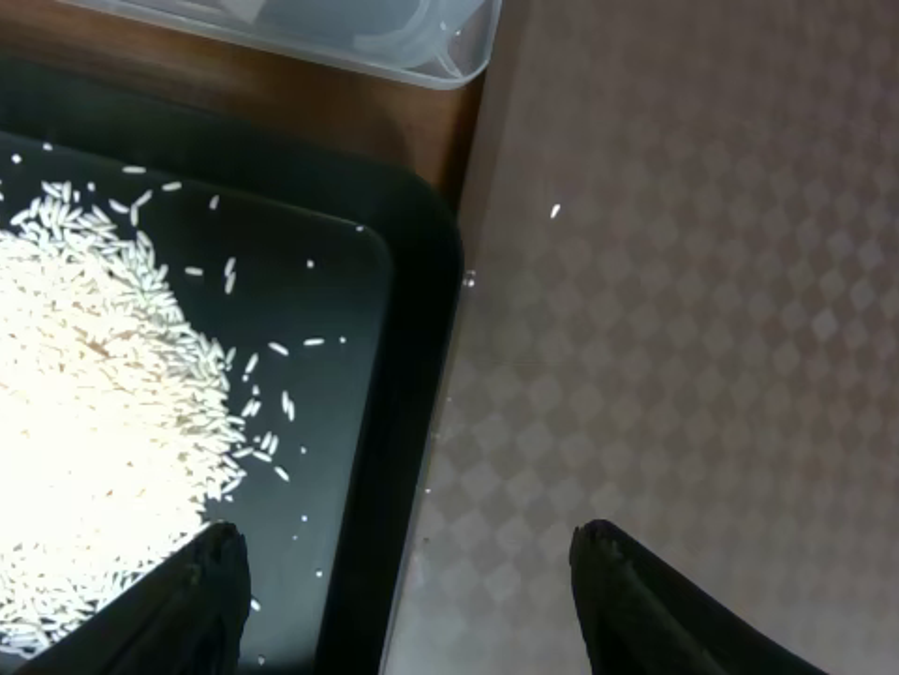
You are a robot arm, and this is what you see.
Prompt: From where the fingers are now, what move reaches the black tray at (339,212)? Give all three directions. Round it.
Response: 2 cm left, then 2 cm up, then 13 cm forward

